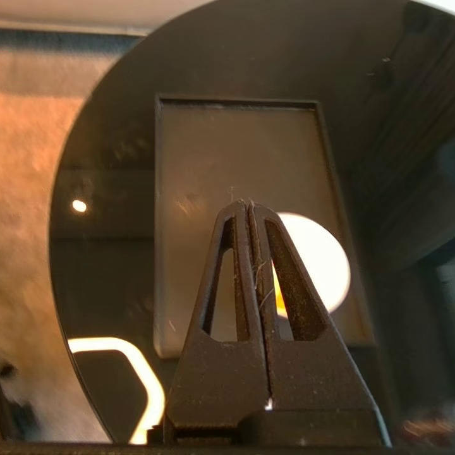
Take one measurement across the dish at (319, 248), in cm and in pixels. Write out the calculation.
Physical span ≈ 10.3 cm
Edge pixels: (303, 216), (344, 298)
Span in pixels = sqrt((344 - 303)^2 + (298 - 216)^2) = 92 px
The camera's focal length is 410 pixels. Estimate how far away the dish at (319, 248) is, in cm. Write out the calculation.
Depth = focal length * physical span / span in pixels = 410 * 10.3 / 92 = 45.9 cm
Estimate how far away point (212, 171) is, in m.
0.548
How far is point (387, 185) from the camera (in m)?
0.568
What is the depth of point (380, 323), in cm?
47.5
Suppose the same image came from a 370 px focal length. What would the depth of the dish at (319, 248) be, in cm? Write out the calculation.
Depth = focal length * physical span / span in pixels = 370 * 10.3 / 92 = 41.4 cm
